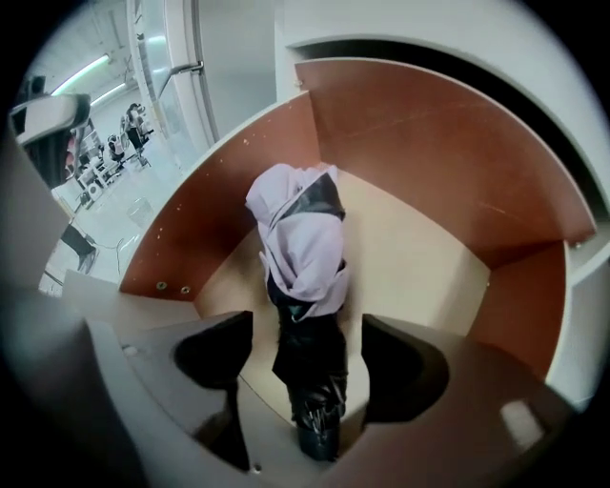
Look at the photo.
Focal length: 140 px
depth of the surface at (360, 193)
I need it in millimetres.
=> About 150 millimetres.
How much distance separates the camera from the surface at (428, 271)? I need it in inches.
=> I'd estimate 4.4 inches.
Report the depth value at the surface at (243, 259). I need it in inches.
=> 6.0 inches from the camera.
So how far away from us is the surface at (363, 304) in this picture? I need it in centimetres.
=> 11.7 centimetres.
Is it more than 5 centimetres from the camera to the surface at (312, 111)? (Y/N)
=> Y
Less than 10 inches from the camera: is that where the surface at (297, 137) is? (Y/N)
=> Y
